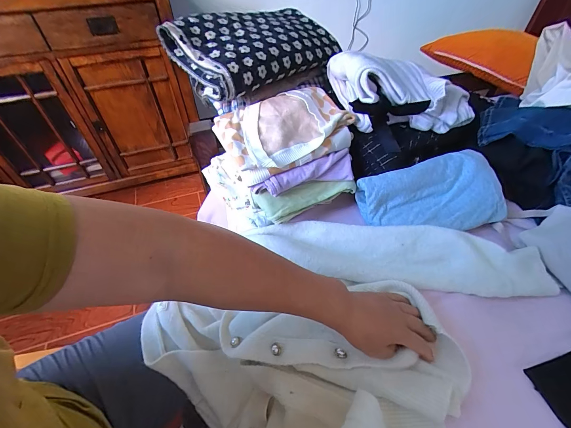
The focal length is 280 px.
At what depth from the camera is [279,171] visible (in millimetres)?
478

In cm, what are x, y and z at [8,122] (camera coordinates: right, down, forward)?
(-108.7, -36.1, 110.8)

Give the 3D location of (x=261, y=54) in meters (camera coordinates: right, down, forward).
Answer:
(-0.044, -0.287, 0.504)

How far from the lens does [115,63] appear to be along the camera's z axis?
3.652 ft

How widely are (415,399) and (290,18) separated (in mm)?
746

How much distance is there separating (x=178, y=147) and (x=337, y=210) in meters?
1.106

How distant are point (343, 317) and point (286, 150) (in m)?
0.283

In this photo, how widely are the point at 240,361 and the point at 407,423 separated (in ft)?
0.765

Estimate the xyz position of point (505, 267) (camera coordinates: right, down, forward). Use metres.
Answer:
(0.345, 0.083, 0.446)

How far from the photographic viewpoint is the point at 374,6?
1.595m

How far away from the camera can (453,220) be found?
0.508 meters

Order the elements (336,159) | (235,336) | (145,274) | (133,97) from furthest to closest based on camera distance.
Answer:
(133,97), (336,159), (235,336), (145,274)

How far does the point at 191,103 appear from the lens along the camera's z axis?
130.5cm

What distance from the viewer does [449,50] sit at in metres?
1.016

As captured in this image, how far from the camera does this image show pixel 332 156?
520 millimetres

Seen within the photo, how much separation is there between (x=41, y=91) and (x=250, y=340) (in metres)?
1.291

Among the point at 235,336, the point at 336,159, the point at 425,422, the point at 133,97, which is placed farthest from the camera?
the point at 133,97

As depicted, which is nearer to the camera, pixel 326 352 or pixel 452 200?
pixel 326 352

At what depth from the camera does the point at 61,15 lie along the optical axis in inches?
38.12

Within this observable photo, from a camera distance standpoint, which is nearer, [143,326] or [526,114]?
[143,326]

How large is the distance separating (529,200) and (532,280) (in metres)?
0.235

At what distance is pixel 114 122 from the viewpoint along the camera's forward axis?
124.6 cm

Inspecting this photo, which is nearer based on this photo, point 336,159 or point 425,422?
point 425,422
